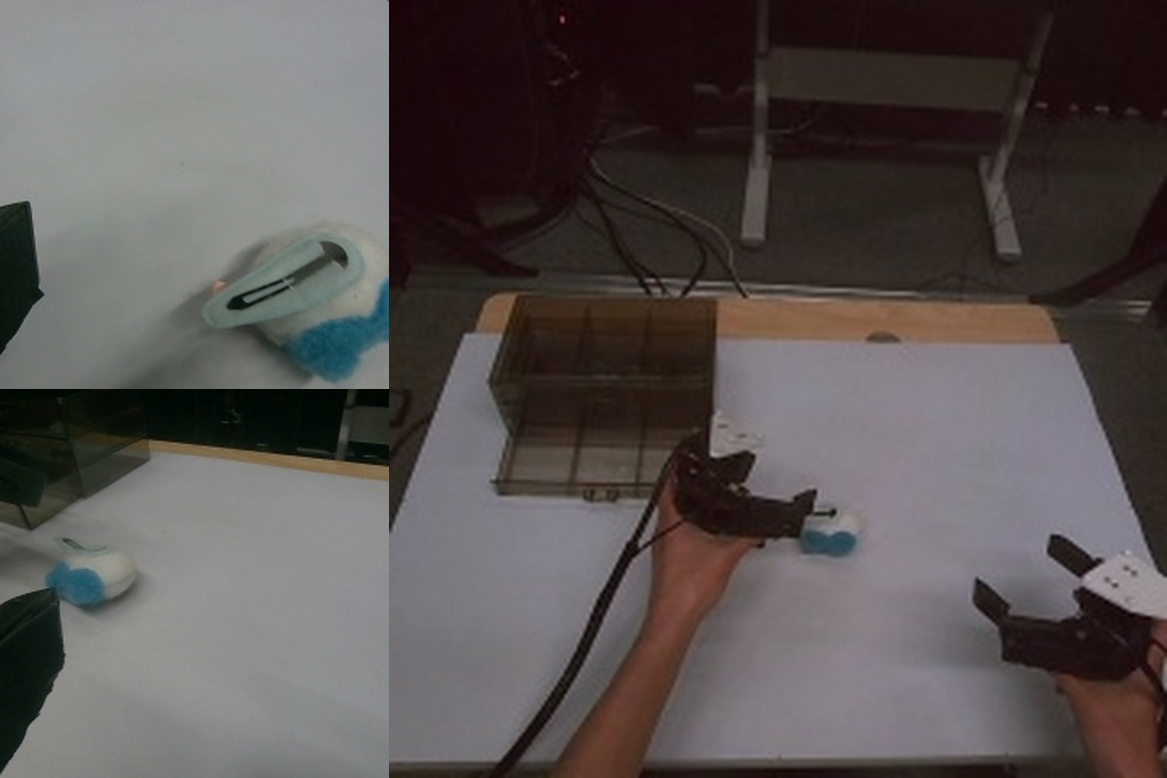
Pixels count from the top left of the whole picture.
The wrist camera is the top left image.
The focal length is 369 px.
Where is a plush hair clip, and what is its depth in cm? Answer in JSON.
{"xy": [308, 308], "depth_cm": 13.3}
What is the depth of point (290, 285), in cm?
13.8
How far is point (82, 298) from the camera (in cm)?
14.9
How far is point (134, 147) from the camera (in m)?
0.201
